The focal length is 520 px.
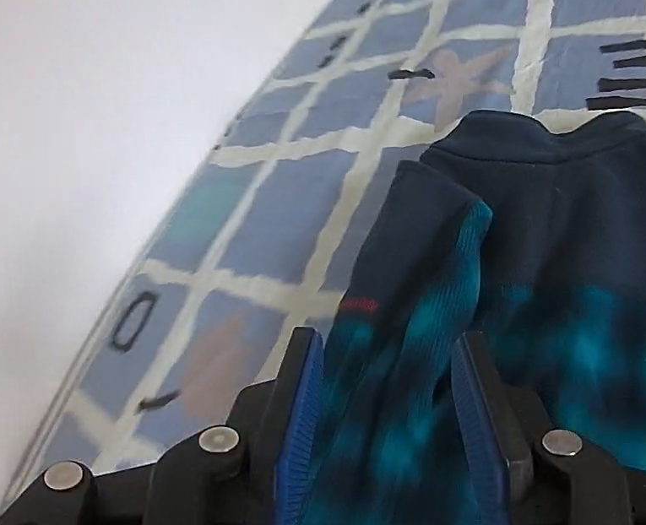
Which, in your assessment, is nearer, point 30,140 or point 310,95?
point 30,140

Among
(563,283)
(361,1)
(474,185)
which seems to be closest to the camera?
(563,283)

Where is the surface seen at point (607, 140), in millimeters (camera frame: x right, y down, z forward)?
(212, -88, 341)

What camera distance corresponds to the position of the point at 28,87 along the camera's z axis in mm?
533

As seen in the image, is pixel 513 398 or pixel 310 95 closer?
pixel 513 398

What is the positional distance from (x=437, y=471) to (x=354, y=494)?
53 mm

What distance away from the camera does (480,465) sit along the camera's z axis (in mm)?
77

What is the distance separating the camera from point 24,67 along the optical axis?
52.4 cm

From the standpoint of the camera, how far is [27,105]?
535 millimetres

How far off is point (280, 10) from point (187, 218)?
1.467ft

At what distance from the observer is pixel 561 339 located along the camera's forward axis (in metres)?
0.28

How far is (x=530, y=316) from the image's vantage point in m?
0.30

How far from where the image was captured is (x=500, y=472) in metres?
0.07

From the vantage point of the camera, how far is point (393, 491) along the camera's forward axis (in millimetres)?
275

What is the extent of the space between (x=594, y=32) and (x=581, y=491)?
0.54 meters

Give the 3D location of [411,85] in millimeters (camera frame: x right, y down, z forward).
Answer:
(98, -199, 559)

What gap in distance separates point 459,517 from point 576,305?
14.3cm

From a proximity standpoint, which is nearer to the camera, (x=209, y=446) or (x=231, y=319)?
(x=209, y=446)

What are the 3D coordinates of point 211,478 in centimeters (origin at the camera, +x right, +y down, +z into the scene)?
(-1.7, 3.2, 7.2)

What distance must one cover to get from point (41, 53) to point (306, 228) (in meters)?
0.40

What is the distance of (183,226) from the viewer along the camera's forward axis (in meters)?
0.64

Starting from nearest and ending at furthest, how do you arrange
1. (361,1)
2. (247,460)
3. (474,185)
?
(247,460) → (474,185) → (361,1)

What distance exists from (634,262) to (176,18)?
684mm
